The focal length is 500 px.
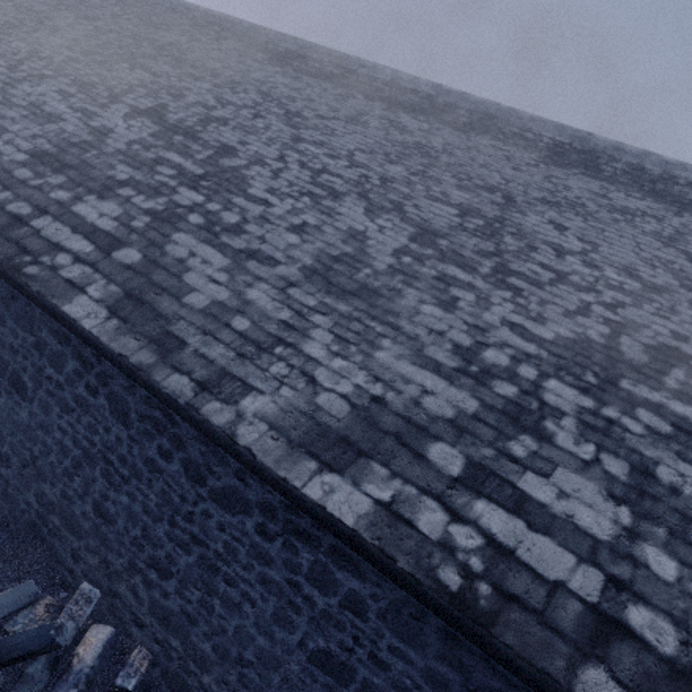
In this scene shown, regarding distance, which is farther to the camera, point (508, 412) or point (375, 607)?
point (508, 412)

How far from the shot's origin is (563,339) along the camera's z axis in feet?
18.9

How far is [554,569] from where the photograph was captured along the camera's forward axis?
3.83 meters

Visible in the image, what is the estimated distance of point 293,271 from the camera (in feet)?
20.6

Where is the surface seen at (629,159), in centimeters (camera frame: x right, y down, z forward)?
(509, -331, 931)

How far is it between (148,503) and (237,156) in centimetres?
571

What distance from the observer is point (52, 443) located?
5.60m

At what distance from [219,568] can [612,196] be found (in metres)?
8.26

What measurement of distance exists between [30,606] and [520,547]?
4.60 metres

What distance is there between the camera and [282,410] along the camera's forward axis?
4.71 meters

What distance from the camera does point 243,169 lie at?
803cm

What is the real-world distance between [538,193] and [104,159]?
270 inches

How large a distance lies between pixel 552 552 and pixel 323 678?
7.11ft

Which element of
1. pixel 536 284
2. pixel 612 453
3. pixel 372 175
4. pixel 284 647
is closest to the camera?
pixel 284 647

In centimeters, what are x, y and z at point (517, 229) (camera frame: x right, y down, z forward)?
(252, -169, 754)

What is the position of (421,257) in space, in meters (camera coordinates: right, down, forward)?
(1.00, -1.16, 6.78)

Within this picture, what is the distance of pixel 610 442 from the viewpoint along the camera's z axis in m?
4.73

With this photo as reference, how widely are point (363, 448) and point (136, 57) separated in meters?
10.8

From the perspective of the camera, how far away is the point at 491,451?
4.54 metres

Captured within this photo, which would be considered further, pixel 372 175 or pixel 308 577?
pixel 372 175

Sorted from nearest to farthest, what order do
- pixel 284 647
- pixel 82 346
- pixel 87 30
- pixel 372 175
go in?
1. pixel 284 647
2. pixel 82 346
3. pixel 372 175
4. pixel 87 30

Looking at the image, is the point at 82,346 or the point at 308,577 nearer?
the point at 308,577

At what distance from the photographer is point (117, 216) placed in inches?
265
